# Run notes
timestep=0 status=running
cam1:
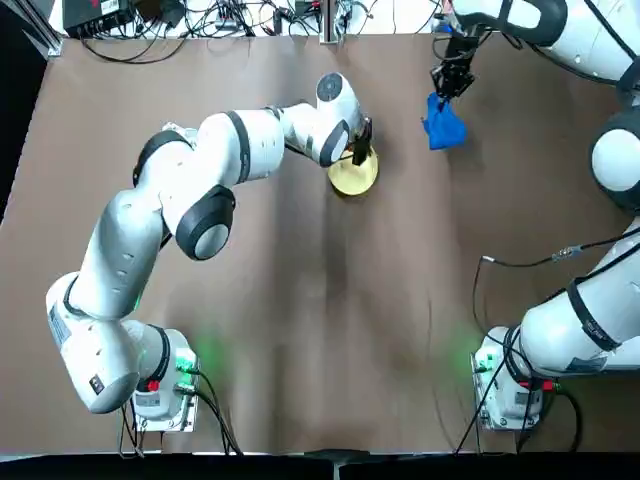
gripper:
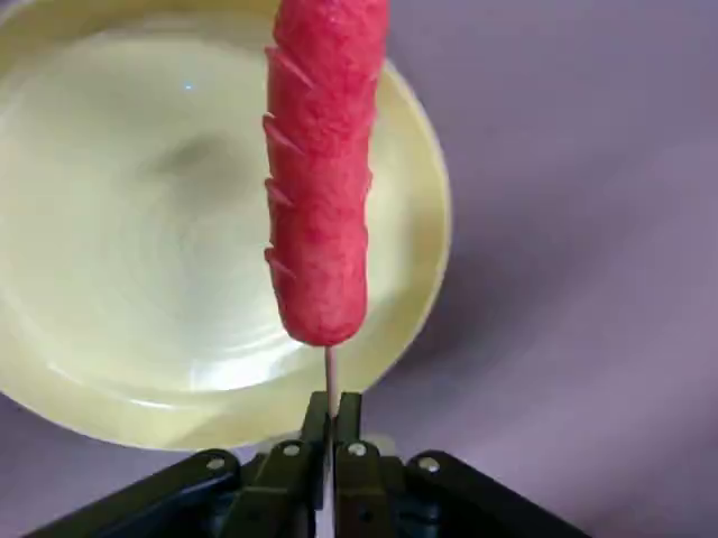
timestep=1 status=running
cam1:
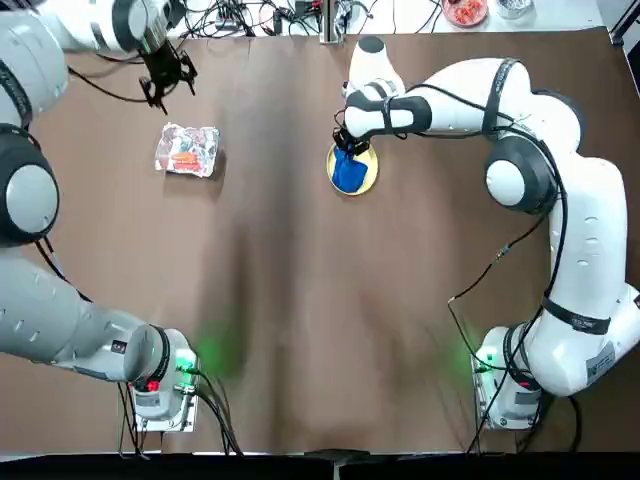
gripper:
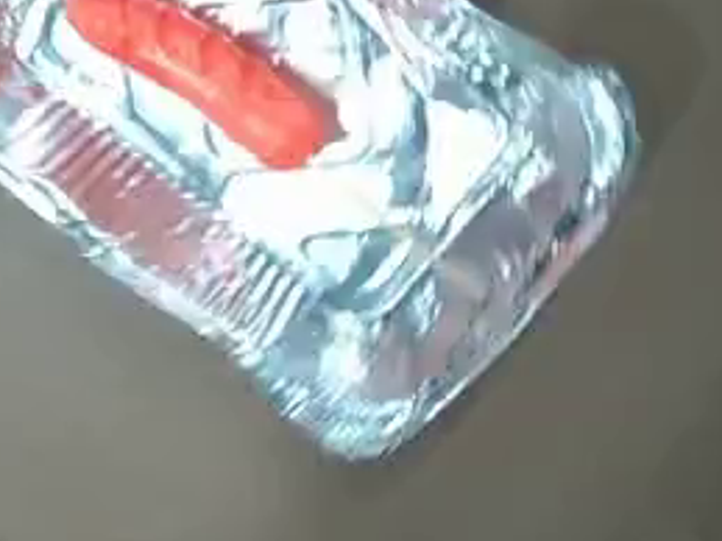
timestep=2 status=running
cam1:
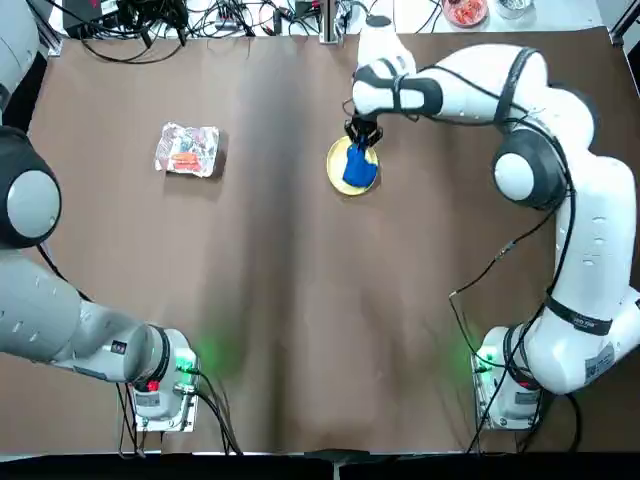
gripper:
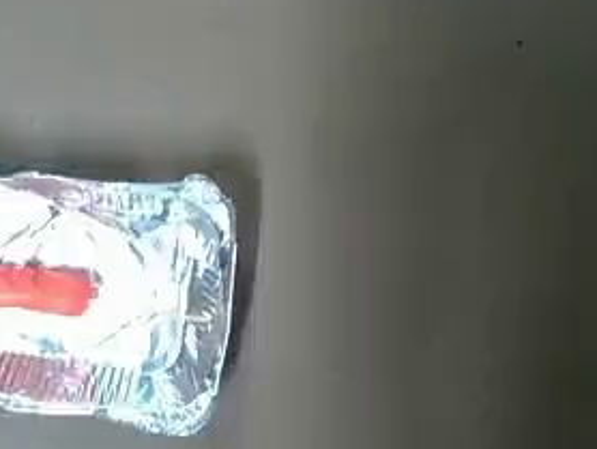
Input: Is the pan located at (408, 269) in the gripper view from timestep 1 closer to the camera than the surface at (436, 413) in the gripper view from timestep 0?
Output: Nope.
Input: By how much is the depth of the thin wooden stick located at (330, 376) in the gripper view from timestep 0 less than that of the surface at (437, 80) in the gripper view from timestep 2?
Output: 0.392 m.
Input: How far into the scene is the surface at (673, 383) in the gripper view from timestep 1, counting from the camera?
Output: 0.410 m.
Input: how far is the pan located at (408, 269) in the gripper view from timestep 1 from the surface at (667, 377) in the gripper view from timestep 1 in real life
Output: 0.109 m.
